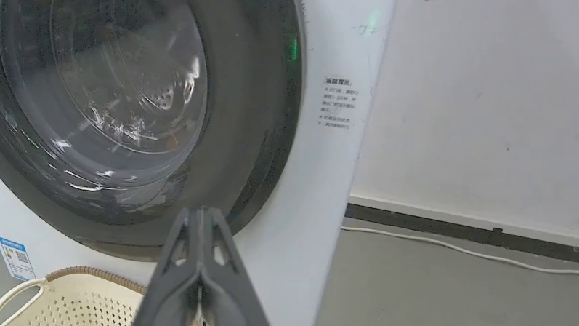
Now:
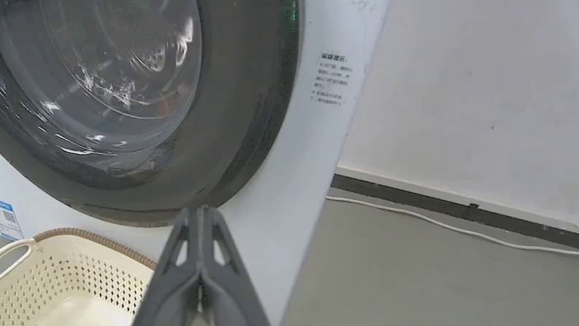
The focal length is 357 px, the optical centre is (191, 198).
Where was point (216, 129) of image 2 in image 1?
[225, 159]
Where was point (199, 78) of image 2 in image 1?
[206, 109]
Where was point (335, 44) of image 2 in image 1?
[339, 68]
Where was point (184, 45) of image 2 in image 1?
[192, 82]
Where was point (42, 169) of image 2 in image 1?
[54, 207]
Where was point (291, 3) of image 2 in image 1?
[293, 30]
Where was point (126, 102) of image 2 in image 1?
[136, 138]
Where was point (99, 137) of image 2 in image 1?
[109, 172]
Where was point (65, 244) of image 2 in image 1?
[77, 283]
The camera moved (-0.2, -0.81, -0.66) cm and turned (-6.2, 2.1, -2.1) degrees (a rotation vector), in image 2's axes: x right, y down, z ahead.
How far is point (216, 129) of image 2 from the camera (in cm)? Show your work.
In image 1: (225, 159)
Lens distortion: small
Without the rotation = (225, 159) rotated by (6.2, -2.1, 2.1) degrees = (214, 121)
Shift in y = 121 - 129 = -8 px, too small to triangulate
Estimated depth ≈ 36.7 cm
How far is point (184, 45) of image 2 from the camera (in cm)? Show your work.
In image 1: (192, 82)
Lens distortion: small
Without the rotation = (192, 82) rotated by (6.2, -2.1, 2.1) degrees = (184, 37)
Shift in y = 37 - 45 = -8 px, too small to triangulate
Estimated depth ≈ 39.0 cm
